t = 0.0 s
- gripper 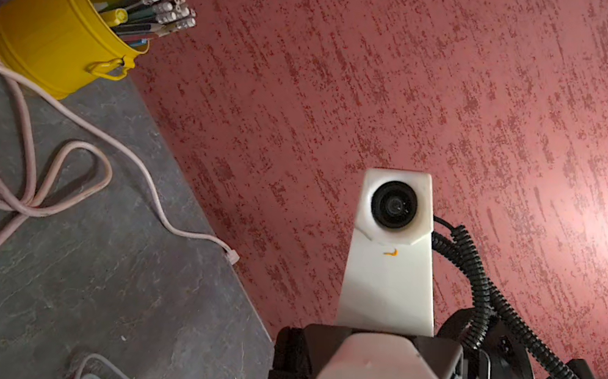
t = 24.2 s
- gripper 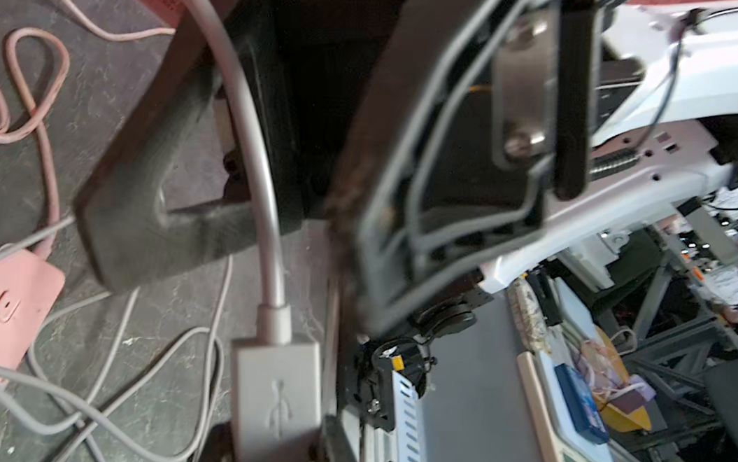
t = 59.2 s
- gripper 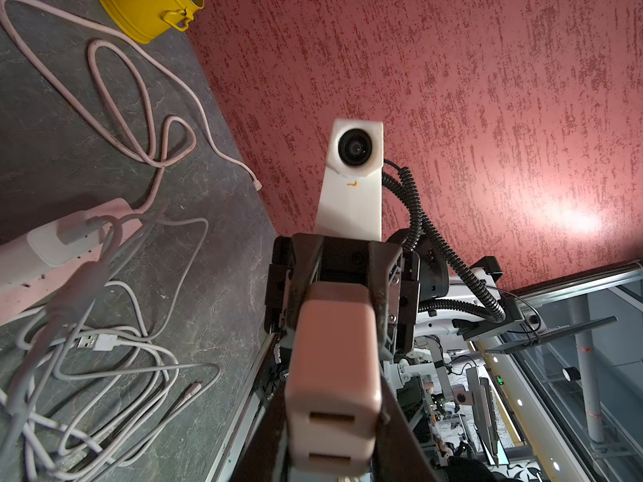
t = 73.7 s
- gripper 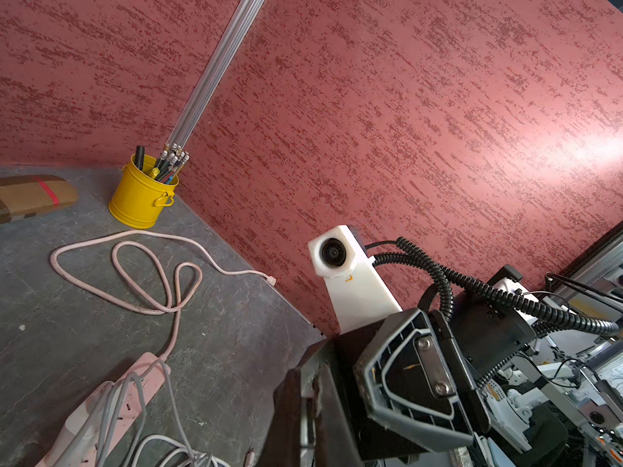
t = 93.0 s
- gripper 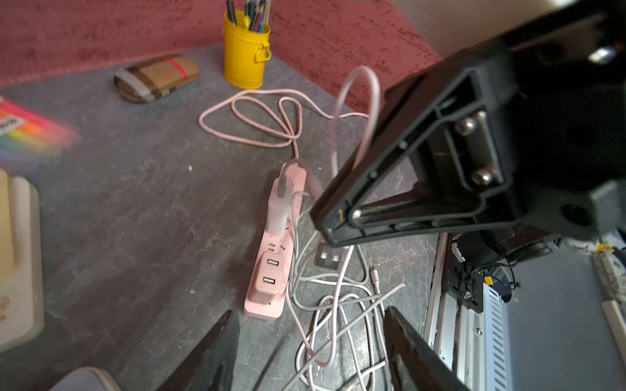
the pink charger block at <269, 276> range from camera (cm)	22.3
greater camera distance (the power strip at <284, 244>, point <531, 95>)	power strip at <284, 244>
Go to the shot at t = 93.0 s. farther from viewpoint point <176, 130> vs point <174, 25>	point <174, 25>
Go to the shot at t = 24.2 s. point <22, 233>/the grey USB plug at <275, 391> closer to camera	grey USB plug at <275, 391>
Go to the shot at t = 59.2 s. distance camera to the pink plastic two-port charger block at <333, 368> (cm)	7.3
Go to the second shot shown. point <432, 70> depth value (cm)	7.0
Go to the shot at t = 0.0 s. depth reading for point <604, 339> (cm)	69.1
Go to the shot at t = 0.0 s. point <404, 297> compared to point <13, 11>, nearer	point <404, 297>
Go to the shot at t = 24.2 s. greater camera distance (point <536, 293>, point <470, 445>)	point <536, 293>
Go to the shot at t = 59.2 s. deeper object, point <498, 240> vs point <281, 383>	point <498, 240>
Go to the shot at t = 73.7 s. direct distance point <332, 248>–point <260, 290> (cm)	52.2
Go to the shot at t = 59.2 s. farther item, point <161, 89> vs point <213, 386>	point <161, 89>
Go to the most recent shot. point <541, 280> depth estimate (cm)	46.4
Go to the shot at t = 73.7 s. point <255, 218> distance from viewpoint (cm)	79.5
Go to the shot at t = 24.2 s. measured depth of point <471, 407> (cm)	64.2
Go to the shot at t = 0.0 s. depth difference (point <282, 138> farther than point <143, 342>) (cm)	27.8
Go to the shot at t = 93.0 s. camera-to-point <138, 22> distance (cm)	44.8
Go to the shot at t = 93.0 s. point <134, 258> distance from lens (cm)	25.8
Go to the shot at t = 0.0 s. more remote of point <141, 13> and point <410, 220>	point <141, 13>
